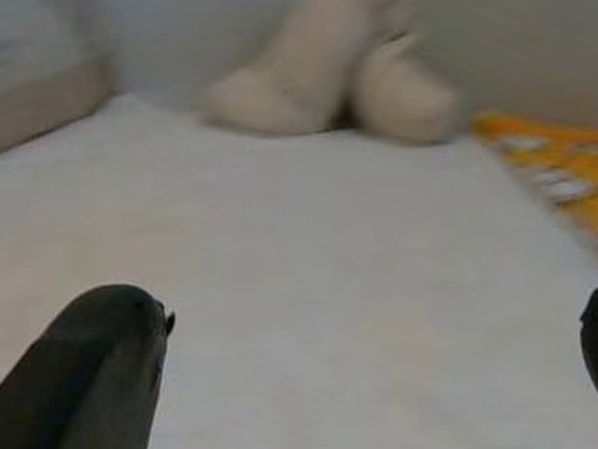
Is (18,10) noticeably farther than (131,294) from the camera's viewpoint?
Yes

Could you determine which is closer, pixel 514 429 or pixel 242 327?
pixel 514 429

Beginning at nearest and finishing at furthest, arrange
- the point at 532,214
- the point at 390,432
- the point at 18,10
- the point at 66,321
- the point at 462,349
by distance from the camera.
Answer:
1. the point at 66,321
2. the point at 390,432
3. the point at 462,349
4. the point at 532,214
5. the point at 18,10

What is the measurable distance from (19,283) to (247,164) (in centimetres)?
44.5

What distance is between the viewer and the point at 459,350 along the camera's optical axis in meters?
0.490

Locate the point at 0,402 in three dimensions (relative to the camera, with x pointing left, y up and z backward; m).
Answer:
(0.031, -0.019, -0.068)

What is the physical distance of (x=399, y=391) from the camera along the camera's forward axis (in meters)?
0.435

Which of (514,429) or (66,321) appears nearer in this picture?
(66,321)

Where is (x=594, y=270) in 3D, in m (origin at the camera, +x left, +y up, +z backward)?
(-0.310, -0.049, -0.654)

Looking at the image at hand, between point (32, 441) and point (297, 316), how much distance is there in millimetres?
468

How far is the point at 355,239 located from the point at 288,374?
0.889 ft

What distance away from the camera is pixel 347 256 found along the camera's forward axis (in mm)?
650

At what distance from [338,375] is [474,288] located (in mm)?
208

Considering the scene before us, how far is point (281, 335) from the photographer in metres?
0.495

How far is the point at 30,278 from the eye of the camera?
0.548 meters

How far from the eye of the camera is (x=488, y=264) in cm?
65.6

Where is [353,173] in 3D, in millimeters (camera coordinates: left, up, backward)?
(-80, 73, -930)

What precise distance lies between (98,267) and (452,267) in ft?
1.121

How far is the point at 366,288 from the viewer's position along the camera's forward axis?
58.3cm

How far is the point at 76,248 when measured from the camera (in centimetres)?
61.3

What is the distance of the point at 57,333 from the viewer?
3.19 inches

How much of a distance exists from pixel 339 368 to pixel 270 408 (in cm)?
7.0

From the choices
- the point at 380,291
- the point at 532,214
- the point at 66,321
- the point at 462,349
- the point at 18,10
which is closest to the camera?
the point at 66,321
